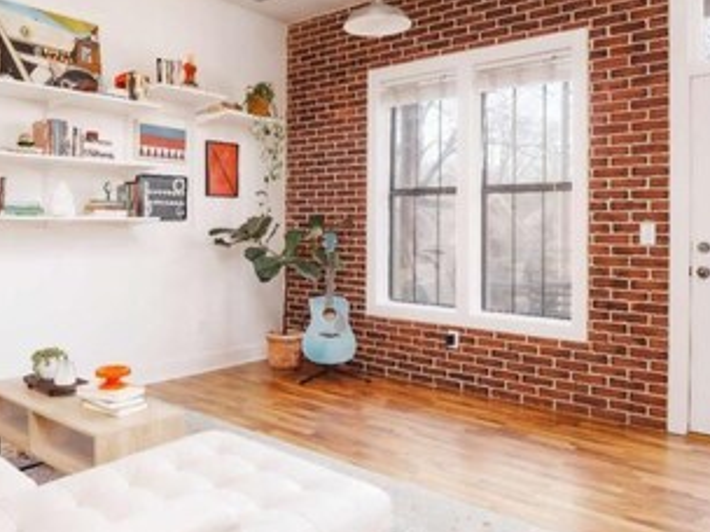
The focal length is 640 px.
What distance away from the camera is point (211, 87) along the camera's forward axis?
489 centimetres

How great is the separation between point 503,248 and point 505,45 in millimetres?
1395

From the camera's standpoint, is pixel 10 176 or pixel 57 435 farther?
pixel 10 176

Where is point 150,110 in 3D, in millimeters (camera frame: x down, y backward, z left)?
(-1122, -4370, 1481)

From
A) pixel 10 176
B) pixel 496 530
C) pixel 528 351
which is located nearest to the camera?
pixel 496 530

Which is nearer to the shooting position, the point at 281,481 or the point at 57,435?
the point at 281,481

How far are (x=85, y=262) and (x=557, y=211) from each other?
3.18 metres

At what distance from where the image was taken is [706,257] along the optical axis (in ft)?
12.5

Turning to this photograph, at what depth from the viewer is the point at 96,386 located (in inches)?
105

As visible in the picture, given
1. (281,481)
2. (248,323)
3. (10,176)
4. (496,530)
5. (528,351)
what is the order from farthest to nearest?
(248,323)
(528,351)
(10,176)
(496,530)
(281,481)

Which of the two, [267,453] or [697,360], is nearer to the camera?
[267,453]

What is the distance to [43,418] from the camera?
269 cm

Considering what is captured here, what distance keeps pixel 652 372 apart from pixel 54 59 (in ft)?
13.4

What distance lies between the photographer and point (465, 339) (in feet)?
15.3

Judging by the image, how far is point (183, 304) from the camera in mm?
4790

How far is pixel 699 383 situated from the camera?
3843mm

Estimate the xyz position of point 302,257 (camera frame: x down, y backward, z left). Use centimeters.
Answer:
(-8, -503, 44)

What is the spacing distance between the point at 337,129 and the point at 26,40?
8.19ft

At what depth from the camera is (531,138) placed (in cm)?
449

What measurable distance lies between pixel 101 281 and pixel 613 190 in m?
3.35

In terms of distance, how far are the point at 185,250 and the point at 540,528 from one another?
3175 millimetres

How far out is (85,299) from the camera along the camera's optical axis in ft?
13.5

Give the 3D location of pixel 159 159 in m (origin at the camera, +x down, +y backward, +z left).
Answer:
(-0.79, -4.53, 1.46)
